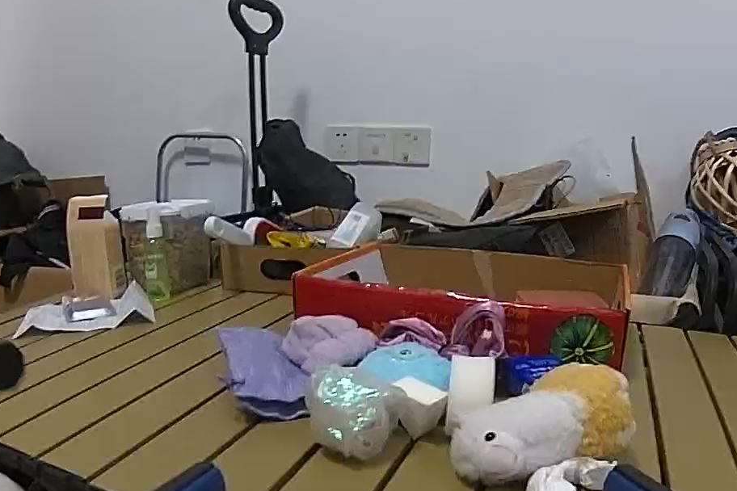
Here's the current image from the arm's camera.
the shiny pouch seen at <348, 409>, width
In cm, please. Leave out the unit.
5.2
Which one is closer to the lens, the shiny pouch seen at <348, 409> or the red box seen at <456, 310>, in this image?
shiny pouch
